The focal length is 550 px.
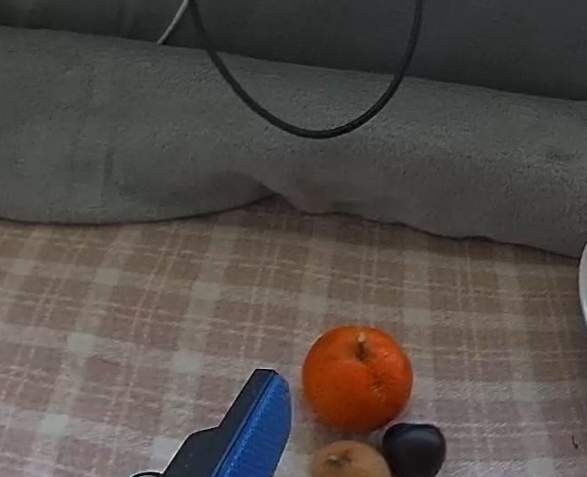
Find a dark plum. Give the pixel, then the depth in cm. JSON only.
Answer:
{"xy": [414, 451], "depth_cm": 18.4}

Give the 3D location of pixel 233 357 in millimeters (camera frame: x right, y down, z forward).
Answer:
(-26, 49, 224)

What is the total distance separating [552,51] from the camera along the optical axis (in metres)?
0.254

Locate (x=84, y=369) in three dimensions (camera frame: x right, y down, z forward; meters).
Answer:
(-0.090, 0.053, 0.214)

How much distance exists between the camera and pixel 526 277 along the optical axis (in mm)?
271

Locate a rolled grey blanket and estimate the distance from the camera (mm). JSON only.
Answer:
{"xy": [278, 150], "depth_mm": 251}

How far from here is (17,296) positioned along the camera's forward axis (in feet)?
0.775

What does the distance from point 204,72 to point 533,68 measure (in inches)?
6.73

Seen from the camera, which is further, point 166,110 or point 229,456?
point 166,110

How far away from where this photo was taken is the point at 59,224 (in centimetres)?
27.0

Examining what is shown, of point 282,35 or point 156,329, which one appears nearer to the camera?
point 156,329

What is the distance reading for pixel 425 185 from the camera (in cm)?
25.7

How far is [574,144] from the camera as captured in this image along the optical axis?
0.826 feet

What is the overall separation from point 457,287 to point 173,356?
14.1cm

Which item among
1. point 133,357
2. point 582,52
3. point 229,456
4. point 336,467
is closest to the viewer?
point 229,456

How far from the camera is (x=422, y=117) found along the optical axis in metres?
0.249

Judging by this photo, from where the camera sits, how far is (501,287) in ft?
0.871

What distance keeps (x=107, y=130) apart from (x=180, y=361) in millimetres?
117

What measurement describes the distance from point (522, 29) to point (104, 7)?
0.728 feet
